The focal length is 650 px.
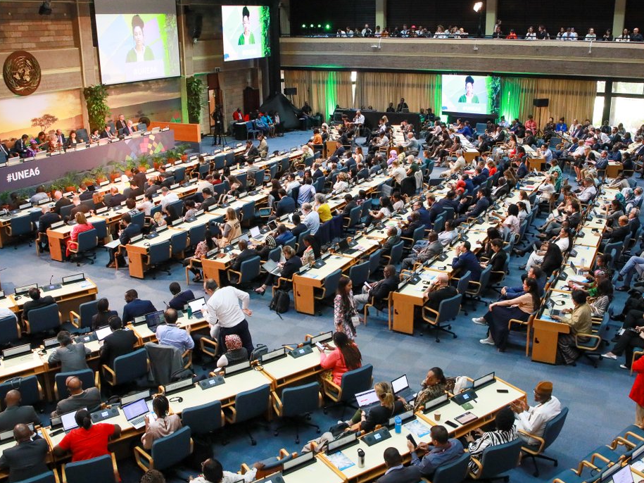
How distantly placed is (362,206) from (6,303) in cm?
816

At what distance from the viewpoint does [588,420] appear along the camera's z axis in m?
8.38

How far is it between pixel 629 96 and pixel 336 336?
23246 mm

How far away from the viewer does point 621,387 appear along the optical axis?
9.15 m

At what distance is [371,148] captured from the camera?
24177mm

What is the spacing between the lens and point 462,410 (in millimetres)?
7419

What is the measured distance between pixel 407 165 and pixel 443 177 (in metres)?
1.19

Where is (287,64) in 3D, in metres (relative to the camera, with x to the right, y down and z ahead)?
(-1.69, -8.70, 32.08)

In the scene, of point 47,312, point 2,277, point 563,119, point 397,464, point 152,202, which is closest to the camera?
point 397,464

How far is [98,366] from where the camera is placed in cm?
900

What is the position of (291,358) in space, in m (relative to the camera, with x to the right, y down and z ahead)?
(-0.40, 1.53, 8.67)

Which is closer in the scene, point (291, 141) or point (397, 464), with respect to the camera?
point (397, 464)

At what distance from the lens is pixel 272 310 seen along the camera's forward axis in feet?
39.1

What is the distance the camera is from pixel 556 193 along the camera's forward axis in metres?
16.5

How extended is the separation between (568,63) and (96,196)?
18.9m

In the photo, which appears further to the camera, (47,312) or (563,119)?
(563,119)

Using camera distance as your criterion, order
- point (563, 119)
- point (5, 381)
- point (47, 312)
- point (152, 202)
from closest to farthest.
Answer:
point (5, 381) → point (47, 312) → point (152, 202) → point (563, 119)

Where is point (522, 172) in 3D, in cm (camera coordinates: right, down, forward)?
(580, -198, 1859)

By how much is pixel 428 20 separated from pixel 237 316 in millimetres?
25217

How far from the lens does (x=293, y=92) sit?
1264 inches

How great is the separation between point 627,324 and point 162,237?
9.08 meters

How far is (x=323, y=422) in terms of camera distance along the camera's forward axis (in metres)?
8.57

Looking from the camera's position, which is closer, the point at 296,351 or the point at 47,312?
the point at 296,351
